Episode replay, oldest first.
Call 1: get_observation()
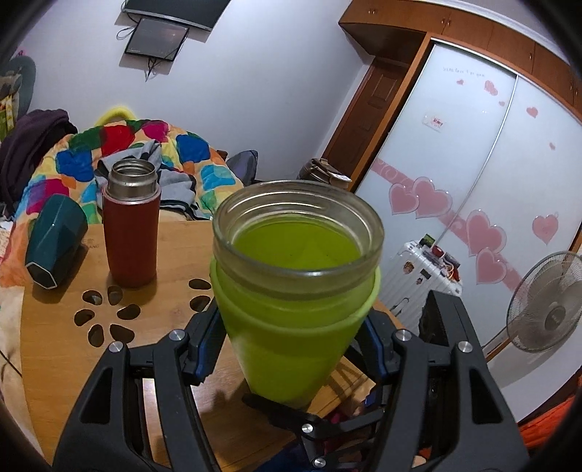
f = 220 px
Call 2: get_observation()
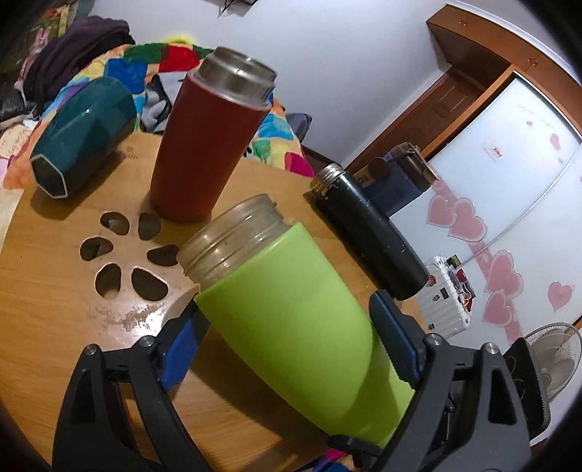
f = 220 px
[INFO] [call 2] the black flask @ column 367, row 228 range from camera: 28.0 centimetres.
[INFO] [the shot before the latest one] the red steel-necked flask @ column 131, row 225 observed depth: 16.0 centimetres.
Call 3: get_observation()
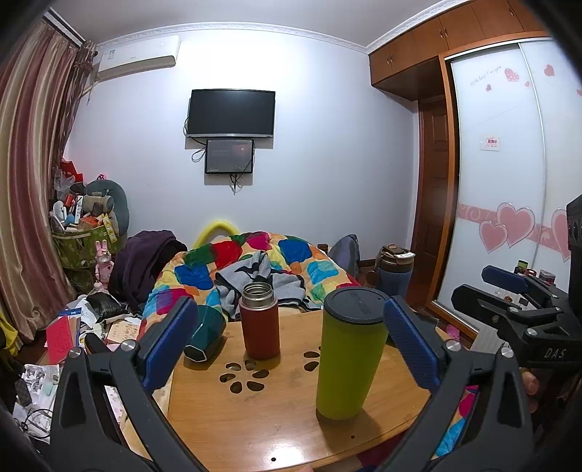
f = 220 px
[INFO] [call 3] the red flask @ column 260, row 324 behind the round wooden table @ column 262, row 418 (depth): 9.7 centimetres.
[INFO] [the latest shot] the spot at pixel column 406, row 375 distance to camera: 27.5 centimetres.
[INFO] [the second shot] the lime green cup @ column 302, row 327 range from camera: 8.3 centimetres.
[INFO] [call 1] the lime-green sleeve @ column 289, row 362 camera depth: 7.6 centimetres.
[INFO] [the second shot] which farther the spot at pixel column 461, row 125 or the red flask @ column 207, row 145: The spot at pixel column 461, row 125.
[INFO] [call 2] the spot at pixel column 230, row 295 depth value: 8.1 centimetres.
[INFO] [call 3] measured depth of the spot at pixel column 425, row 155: 217.5 centimetres.
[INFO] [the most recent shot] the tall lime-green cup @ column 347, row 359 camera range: 17.3 centimetres.
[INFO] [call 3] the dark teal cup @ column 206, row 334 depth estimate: 32.4 centimetres.
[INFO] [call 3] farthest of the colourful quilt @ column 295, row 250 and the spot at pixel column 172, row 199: The spot at pixel column 172, row 199.
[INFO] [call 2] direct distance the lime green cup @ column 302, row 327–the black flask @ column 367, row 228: 22.3 centimetres.
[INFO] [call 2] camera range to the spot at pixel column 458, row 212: 111.8 centimetres.
